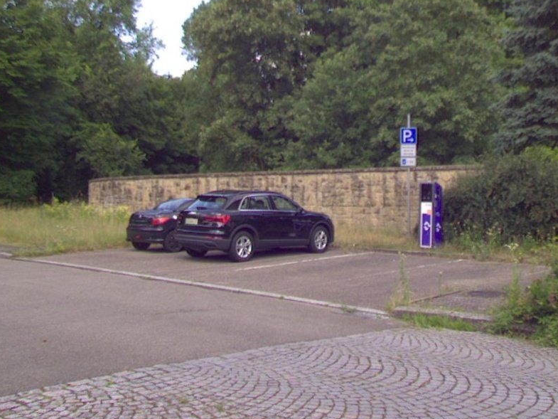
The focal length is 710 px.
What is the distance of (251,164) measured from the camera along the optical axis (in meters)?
45.3

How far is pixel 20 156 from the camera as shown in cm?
5031

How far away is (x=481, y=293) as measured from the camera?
10.7 metres

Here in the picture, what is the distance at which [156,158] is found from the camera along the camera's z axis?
7868cm

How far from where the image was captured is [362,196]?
23.0 metres

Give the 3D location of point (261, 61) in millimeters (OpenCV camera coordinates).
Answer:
(-1232, -10093, 49346)

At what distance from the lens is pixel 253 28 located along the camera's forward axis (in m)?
43.2

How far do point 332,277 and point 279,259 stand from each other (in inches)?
134

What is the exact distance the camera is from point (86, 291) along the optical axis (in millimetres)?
11554

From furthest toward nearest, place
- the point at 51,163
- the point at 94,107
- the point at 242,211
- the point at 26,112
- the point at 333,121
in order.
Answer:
the point at 94,107, the point at 51,163, the point at 26,112, the point at 333,121, the point at 242,211

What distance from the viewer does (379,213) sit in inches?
888

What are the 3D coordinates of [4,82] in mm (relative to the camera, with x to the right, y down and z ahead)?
(-17002, -7698, 44290)

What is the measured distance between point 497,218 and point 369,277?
15.7 ft

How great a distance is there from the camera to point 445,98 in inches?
1250

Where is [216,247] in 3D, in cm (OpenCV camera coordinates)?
(-137, 81, 1582)

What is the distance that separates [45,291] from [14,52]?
1520 inches

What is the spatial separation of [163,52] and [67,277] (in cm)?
5611

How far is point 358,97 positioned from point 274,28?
9.67m

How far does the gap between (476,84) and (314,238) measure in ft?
58.2

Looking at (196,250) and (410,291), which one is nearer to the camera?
(410,291)

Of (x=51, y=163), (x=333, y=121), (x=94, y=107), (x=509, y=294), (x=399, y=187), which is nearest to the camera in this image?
(x=509, y=294)

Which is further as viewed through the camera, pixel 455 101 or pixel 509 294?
pixel 455 101

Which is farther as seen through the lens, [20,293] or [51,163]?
[51,163]
